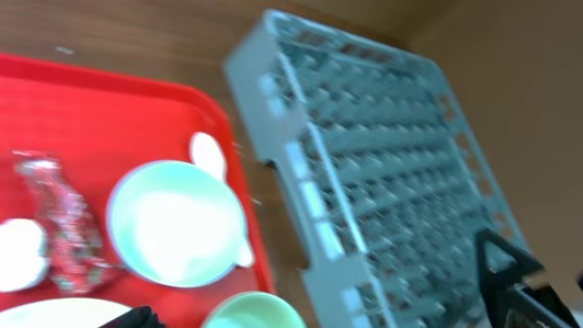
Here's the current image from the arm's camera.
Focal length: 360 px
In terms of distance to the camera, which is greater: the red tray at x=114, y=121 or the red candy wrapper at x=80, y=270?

red tray

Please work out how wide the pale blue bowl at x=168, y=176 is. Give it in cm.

11.8

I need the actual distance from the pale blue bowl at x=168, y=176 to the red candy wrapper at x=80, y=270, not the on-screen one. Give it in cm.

10.8

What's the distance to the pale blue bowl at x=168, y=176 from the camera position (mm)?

339

